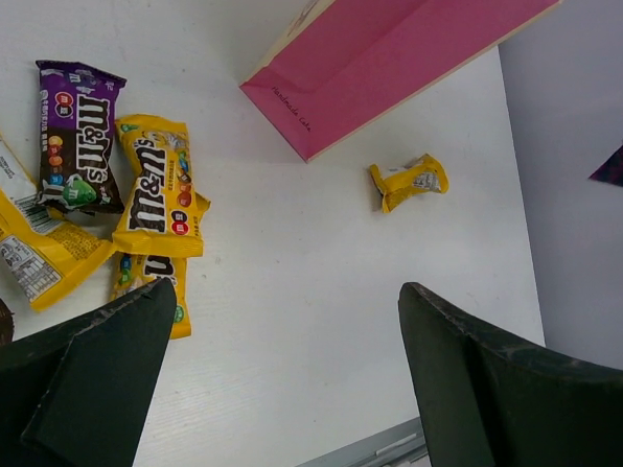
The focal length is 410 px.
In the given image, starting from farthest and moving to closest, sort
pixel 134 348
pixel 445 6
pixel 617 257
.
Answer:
pixel 617 257 > pixel 445 6 > pixel 134 348

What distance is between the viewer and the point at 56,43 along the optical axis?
1.039ft

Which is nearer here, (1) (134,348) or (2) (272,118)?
(1) (134,348)

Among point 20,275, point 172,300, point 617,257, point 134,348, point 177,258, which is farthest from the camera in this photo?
point 617,257

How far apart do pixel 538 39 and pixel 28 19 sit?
87.8 centimetres

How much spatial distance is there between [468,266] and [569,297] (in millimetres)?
292

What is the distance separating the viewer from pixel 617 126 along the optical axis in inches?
28.78

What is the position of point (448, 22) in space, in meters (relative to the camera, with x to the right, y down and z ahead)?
(0.094, -0.145, 0.286)

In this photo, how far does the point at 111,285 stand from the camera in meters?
0.312

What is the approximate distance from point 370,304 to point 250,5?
1.185 ft

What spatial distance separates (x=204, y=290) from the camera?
36.1 centimetres

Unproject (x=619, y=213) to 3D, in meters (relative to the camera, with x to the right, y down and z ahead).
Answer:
(0.537, -0.034, 0.725)

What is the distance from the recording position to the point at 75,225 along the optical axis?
0.951ft

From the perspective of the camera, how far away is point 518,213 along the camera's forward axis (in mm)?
775

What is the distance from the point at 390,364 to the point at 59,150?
40.7cm

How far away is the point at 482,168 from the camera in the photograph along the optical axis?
0.714m

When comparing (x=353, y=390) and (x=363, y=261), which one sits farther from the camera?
(x=363, y=261)

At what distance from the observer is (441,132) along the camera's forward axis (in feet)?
2.137

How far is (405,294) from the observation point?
0.143 m

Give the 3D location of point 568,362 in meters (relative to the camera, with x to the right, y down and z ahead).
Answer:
(0.048, 0.024, 0.076)

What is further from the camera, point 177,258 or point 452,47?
point 177,258

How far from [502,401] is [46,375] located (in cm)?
8.4

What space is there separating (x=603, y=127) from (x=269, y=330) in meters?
0.720
